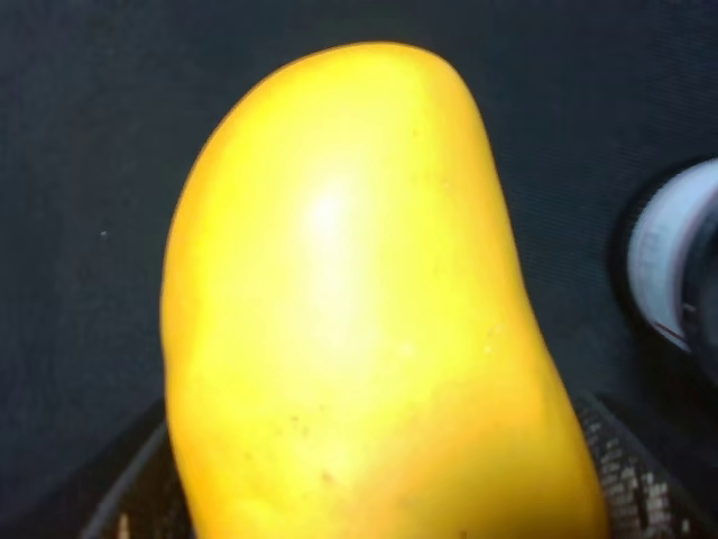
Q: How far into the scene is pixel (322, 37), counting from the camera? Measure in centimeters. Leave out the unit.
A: 29.5
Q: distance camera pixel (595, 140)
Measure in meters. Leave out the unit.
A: 0.293
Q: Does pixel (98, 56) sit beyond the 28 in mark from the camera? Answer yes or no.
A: no
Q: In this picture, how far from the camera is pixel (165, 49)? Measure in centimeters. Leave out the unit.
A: 29.7
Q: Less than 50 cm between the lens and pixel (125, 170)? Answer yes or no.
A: yes
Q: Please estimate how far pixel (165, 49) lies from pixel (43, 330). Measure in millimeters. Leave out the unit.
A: 141
